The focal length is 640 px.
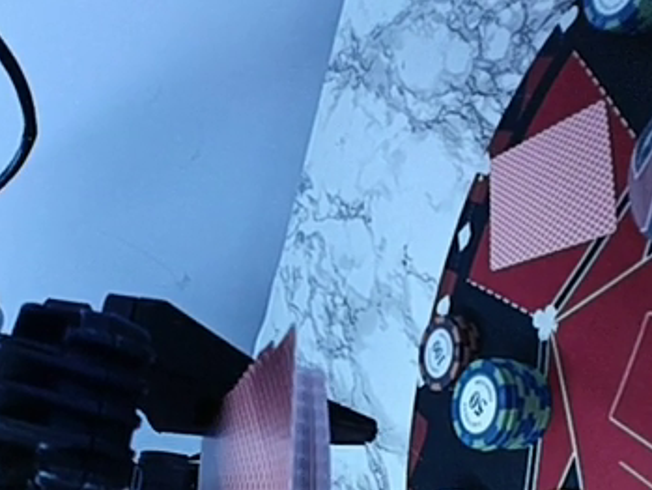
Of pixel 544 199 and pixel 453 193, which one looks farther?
pixel 453 193

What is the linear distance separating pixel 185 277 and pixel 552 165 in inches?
19.31

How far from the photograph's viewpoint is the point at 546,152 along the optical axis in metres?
0.306

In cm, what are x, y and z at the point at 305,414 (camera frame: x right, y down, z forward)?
(-0.4, 3.6, 13.3)

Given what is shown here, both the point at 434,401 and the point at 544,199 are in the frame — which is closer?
the point at 544,199

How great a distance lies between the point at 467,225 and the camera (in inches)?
14.26

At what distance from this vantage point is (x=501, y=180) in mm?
337

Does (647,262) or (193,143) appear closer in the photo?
(647,262)

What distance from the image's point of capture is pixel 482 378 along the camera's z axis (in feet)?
0.915

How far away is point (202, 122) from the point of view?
654 mm

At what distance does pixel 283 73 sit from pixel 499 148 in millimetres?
367

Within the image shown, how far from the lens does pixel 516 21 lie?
0.350 meters

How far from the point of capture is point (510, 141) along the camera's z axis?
0.337 meters

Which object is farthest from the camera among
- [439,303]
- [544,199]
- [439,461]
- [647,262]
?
[439,303]

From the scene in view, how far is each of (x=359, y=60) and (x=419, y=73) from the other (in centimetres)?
12.3

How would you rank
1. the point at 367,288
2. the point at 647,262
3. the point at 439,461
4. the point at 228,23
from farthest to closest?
the point at 228,23 > the point at 367,288 > the point at 439,461 > the point at 647,262

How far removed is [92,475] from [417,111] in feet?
1.310

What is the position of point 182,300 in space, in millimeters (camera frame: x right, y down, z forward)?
(-163, 62, 715)

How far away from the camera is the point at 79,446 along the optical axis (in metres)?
0.079

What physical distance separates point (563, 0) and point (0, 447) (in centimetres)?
33.1

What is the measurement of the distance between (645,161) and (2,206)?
0.602m

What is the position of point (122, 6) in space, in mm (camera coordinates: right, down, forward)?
(-198, -241, 592)

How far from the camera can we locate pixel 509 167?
1.095ft
